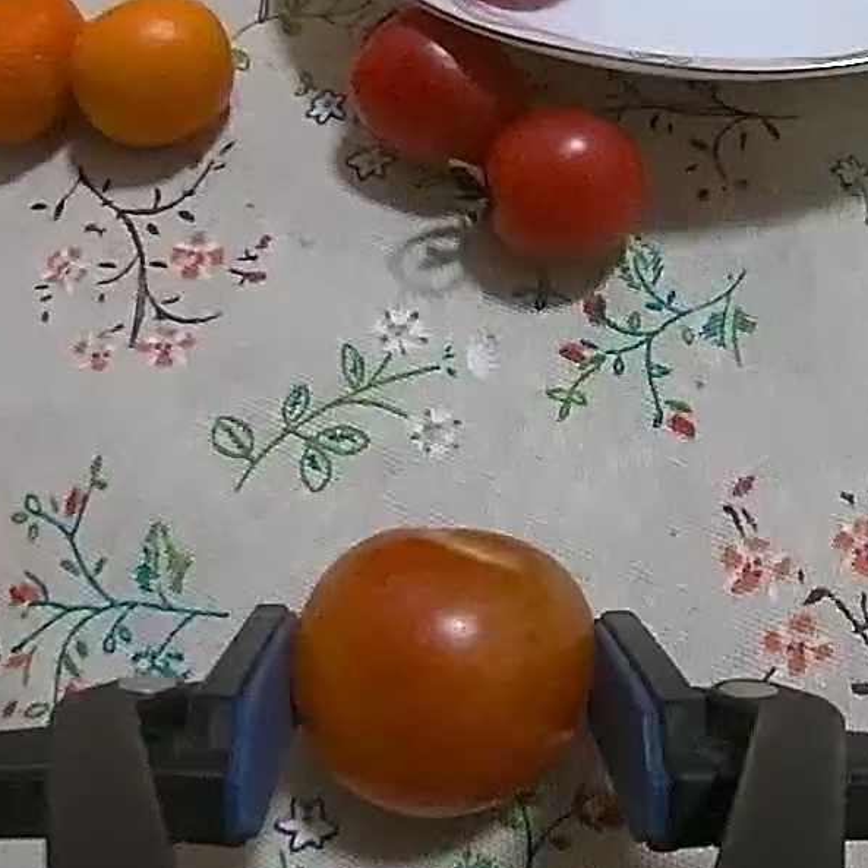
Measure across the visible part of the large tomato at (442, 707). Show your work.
Physical span: about 3.5 cm
Edge pixels: (442, 529), (442, 817)
Span in pixels = 817 - 529 = 288 px
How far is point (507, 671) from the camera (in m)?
0.121
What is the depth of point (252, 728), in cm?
10.5
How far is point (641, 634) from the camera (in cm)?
12.6
